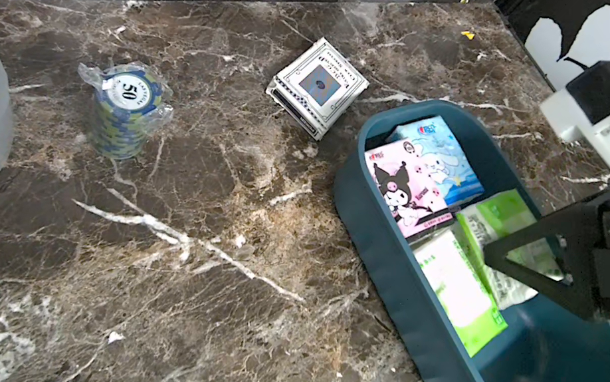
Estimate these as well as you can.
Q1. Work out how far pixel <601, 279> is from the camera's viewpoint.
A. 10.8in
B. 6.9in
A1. A

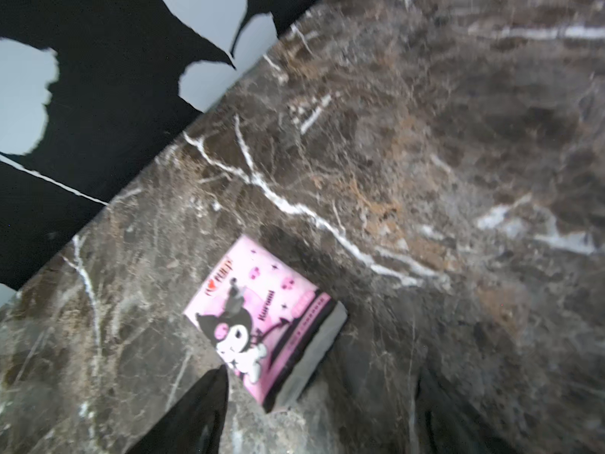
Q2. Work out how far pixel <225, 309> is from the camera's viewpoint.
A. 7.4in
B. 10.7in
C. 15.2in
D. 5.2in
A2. D

